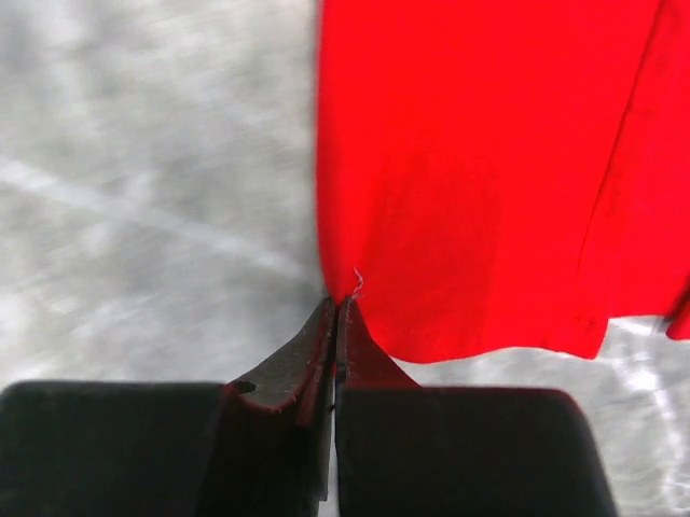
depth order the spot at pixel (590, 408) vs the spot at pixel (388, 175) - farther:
the spot at pixel (590, 408)
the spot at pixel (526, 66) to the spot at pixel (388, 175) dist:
5.2 centimetres
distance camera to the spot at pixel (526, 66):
12.7 centimetres
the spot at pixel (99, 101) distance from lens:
11.2 centimetres
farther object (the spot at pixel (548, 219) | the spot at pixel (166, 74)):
the spot at pixel (548, 219)
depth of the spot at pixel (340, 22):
11.3 centimetres
